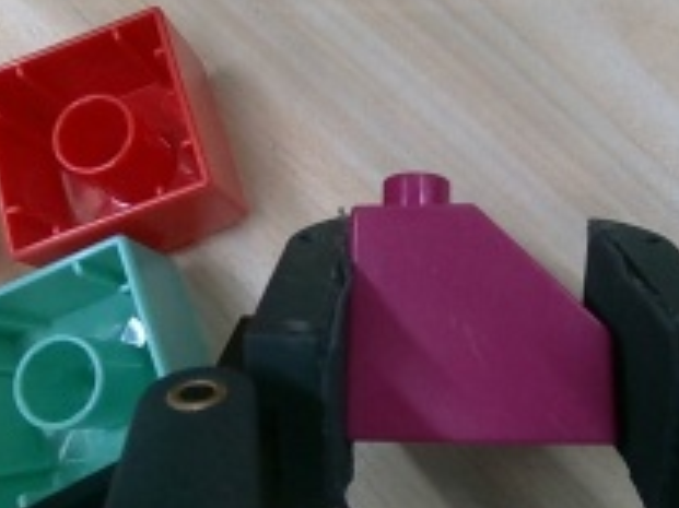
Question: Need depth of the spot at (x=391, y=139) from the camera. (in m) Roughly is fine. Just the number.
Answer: 0.13

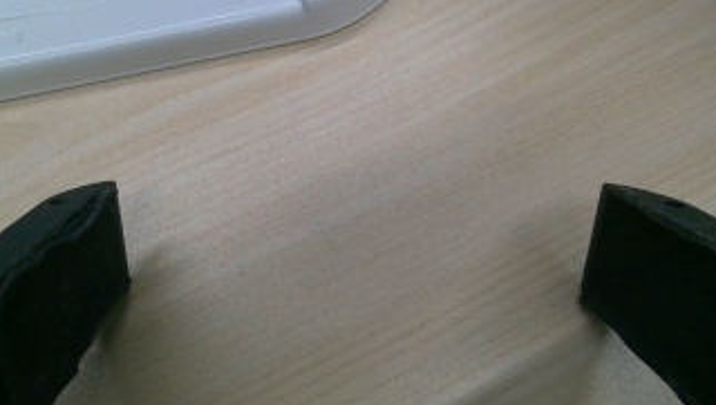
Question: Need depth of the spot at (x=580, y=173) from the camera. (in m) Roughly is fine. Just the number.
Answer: 0.12

